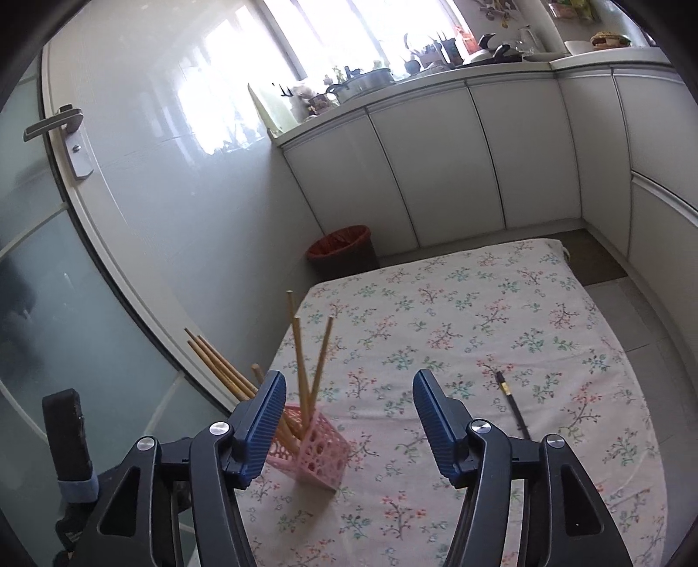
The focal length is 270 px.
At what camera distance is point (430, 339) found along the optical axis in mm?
414

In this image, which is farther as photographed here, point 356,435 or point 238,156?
point 238,156

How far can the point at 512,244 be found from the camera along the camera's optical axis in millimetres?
507

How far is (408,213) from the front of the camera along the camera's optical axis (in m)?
1.06

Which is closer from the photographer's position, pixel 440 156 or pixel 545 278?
pixel 545 278

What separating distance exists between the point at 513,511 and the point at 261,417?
0.27 meters

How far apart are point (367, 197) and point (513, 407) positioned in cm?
98.3

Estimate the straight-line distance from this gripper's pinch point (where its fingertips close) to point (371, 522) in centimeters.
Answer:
22.9

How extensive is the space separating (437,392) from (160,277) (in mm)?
468

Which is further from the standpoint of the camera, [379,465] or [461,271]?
[461,271]

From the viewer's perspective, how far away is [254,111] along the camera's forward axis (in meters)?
0.84

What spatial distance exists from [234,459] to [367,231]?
961mm

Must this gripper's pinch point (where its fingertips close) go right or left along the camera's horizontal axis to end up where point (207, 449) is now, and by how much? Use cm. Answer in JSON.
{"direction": "left", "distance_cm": 4.5}

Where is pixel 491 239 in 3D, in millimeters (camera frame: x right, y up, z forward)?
(615, 293, 1034)

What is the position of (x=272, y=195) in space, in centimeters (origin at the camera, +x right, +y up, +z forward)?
(-28.7, 41.2, 90.6)

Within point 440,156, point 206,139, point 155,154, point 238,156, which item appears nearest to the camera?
point 155,154

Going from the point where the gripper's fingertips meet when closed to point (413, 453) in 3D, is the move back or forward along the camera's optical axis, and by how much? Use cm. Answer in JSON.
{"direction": "forward", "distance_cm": 15.5}

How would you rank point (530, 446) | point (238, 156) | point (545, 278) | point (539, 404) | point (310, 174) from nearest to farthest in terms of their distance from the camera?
1. point (530, 446)
2. point (539, 404)
3. point (545, 278)
4. point (238, 156)
5. point (310, 174)

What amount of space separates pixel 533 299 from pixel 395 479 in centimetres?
34.8

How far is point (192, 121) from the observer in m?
0.56

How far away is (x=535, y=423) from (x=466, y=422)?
25.4 cm

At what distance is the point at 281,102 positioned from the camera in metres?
1.01

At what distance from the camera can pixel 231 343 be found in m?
0.65

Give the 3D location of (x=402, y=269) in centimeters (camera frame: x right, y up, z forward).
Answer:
(11.8, 8.5, 59.9)

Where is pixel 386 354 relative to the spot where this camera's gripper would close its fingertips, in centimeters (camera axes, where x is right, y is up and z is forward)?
(5.8, -4.1, 30.0)

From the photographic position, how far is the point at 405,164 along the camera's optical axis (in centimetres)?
92.4

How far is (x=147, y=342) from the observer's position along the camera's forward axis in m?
0.35
